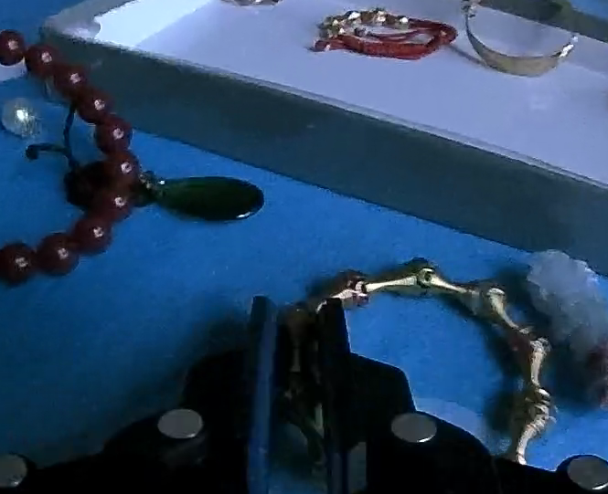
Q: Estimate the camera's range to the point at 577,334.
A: Looks like 0.133 m.
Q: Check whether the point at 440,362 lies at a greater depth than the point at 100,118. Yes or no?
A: No
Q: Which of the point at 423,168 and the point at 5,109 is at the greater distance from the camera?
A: The point at 5,109, I'd say.
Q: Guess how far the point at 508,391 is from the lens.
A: Maybe 0.130 m.
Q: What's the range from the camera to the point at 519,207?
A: Maybe 0.156 m.
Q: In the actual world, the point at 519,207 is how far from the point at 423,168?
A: 0.031 m or so.
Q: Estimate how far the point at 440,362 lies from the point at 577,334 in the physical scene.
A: About 0.037 m.
